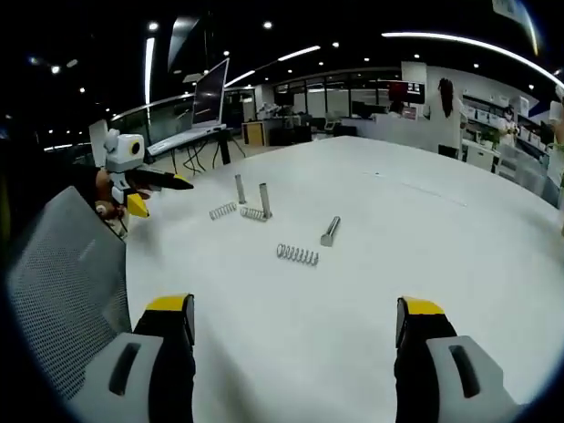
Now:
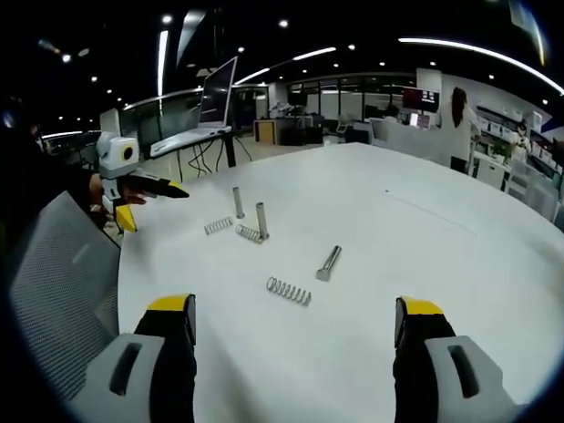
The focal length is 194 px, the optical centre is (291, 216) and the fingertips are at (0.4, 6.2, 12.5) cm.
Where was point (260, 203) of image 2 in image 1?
[262, 184]
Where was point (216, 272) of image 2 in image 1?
[225, 248]
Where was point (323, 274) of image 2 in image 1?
[326, 239]
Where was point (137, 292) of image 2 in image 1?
[144, 278]
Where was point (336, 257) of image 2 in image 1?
[336, 224]
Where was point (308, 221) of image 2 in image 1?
[307, 200]
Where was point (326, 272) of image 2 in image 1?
[330, 236]
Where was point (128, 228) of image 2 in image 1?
[140, 214]
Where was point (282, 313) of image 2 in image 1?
[290, 279]
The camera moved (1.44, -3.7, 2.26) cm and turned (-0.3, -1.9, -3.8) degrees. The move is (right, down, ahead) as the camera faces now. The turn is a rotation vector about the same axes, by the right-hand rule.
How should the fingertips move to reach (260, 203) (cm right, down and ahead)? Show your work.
Same point in image 1: (262, 184)
Lens distortion: small
With the camera's turn undone = (262, 184) rotated by (0.3, 1.9, 3.8) degrees = (271, 181)
Parallax in y = 181 − 203 = -22 px
Pixels from centre = 181 − 216 = -35 px
Depth = (focal length × move down − pixels from centre × move ahead) ÷ parallax = (194 × (-3.7) − (-35) × 2.26) ÷ (-22) = (-717.8 − (-79.1)) ÷ (-22) = -638.7 ÷ (-22) = 29.0 cm
Right of the camera = (x − centre x) × depth ÷ focal length = (260 − 291) × 29.0 ÷ 194 = -4.6 cm
Down from the camera = (y − centre y) × depth ÷ focal length = (203 − 216) × 29.0 ÷ 194 = -1.9 cm
Offset = (right, down, depth) − fingertips = (-4.6, -1.9, 29.0) − (0.4, 6.2, 12.5) = (-5.0, -8.1, 16.5) cm
Would closing now pinch that exact spot? no
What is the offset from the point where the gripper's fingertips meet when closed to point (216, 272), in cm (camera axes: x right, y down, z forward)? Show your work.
Same point in image 1: (225, 248)
Lens distortion: too large to triangulate
Estimated depth ≈ 23.9 cm
Right of the camera ≈ -10.1 cm
Down from the camera ≈ 7.5 cm
Offset = (right, down, depth) − fingertips = (-10.1, 7.5, 23.9) − (0.4, 6.2, 12.5) = (-10.5, 1.3, 11.4) cm
Would closing now pinch that exact spot? no
